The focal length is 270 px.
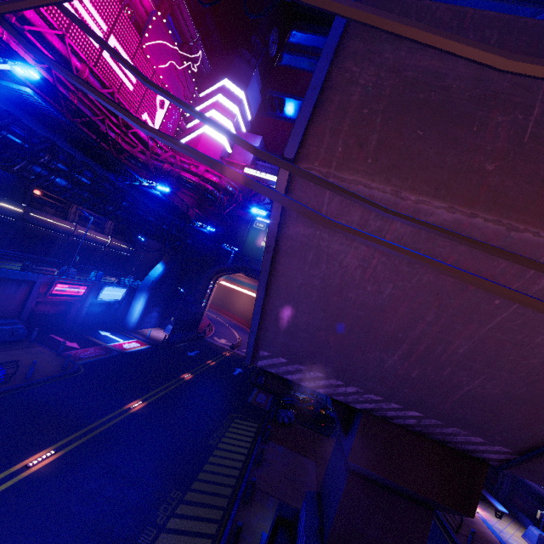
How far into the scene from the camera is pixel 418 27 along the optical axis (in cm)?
68

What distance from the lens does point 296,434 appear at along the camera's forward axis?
20609mm

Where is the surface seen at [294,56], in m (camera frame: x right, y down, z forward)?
(4.17, -39.93, 50.41)

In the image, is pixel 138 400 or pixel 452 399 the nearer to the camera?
pixel 452 399

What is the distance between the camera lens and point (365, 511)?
626 centimetres

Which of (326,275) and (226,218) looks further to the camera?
(226,218)

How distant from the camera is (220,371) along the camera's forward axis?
2875cm

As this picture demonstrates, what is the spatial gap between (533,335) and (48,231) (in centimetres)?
3279

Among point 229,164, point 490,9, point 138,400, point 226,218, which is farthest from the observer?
point 490,9

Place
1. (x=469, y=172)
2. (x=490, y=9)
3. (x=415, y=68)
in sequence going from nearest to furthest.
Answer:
(x=469, y=172), (x=415, y=68), (x=490, y=9)

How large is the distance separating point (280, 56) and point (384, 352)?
62042mm

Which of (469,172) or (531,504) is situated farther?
(531,504)

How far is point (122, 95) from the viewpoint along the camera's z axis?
87.0ft

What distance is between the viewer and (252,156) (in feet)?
133

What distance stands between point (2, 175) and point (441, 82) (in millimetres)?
29748

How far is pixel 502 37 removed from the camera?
3.46 metres

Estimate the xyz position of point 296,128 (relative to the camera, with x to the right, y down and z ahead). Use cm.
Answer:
(32, -188, 357)

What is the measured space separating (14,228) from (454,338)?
3100 centimetres

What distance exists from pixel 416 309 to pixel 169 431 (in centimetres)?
1650

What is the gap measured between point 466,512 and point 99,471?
13033 mm

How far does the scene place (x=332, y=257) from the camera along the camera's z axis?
4168mm

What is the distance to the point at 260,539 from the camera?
998 cm

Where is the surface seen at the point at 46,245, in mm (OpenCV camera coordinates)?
(-21974, -2607, 26484)
